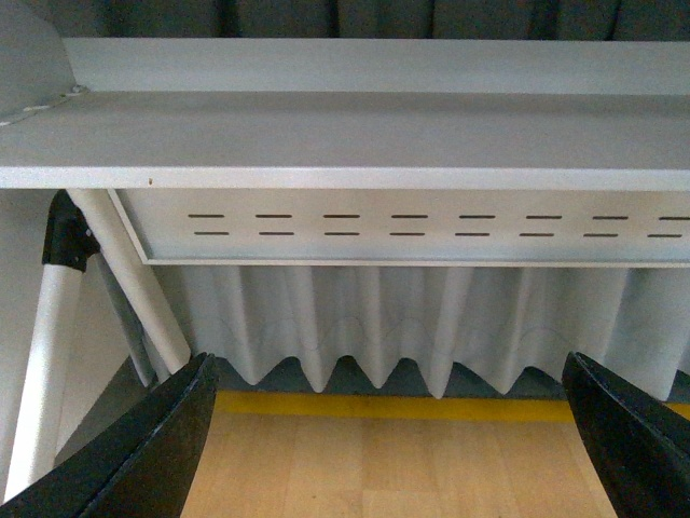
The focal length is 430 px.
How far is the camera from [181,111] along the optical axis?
0.482 meters

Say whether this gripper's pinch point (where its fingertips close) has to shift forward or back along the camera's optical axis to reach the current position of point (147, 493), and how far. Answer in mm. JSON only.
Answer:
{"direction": "back", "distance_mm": 30}

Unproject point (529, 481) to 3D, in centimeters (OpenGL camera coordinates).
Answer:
(29.8, -34.8, -68.5)

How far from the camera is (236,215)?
21.45 inches

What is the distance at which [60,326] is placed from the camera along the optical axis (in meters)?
0.496

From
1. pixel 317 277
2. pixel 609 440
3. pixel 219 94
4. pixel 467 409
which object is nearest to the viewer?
pixel 609 440

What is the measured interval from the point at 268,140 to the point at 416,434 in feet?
1.925

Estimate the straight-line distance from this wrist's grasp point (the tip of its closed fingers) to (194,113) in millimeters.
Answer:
454

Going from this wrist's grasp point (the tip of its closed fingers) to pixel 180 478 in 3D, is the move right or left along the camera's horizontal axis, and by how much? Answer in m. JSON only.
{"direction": "left", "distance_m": 0.041}

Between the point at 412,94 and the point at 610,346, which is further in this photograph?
the point at 610,346

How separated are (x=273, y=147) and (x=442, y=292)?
1.284 ft

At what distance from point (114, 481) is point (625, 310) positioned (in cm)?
81.4

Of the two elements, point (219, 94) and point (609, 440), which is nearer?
point (609, 440)

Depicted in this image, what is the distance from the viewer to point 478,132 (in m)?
0.432

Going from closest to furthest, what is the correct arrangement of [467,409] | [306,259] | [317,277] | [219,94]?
1. [219,94]
2. [306,259]
3. [317,277]
4. [467,409]

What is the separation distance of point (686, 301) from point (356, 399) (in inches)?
22.49

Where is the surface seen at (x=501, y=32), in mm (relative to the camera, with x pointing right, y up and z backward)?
(193, 285, -524)

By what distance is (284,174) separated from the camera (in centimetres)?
35.6

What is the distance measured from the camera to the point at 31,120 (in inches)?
17.49

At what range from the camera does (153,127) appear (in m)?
0.439

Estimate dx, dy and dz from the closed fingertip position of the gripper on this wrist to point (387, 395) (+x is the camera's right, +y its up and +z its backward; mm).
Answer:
(75, -233, -738)

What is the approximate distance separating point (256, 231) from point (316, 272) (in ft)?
0.502

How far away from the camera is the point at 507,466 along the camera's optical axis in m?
0.708

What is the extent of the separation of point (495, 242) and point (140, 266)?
486 mm

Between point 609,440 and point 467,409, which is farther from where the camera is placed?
point 467,409

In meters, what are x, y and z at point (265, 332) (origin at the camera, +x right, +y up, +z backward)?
(-0.141, -0.121, -0.771)

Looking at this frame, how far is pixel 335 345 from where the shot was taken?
765 millimetres
